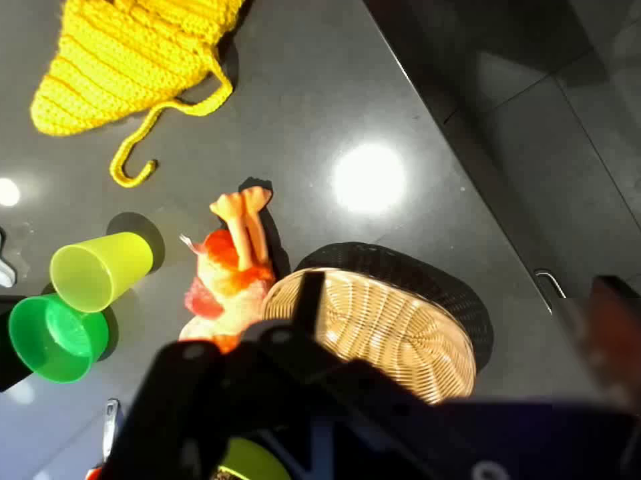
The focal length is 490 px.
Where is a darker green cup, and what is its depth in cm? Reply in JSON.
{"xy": [59, 337], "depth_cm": 63.4}
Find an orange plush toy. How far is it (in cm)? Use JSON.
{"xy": [233, 283], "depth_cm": 48.5}
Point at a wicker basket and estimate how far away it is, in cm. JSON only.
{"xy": [396, 333], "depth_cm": 52.9}
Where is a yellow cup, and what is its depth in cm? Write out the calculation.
Location: (113, 267)
Edges: (94, 239), (111, 304)
Apparent span = sqrt((111 - 94)^2 + (304 - 239)^2) = 67 px
Actual span ≈ 7.3 cm
Distance from the camera = focal length * actual span / apparent span = 490 * 7.3 / 67 = 53.4 cm
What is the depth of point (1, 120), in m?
0.566
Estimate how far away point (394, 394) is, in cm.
8.8
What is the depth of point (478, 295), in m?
0.504
